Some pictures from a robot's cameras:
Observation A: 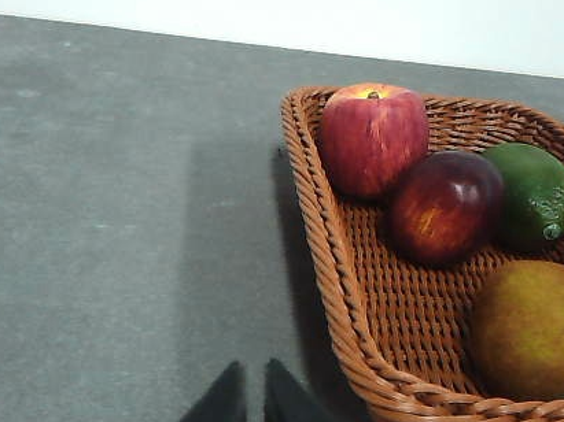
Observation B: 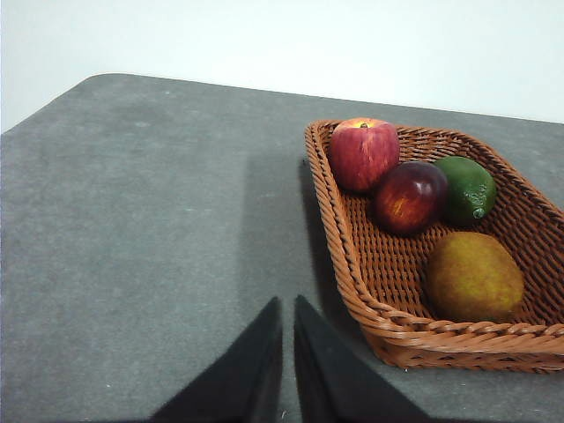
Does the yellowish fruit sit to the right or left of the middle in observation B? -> Right
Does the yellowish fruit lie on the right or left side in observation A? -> Right
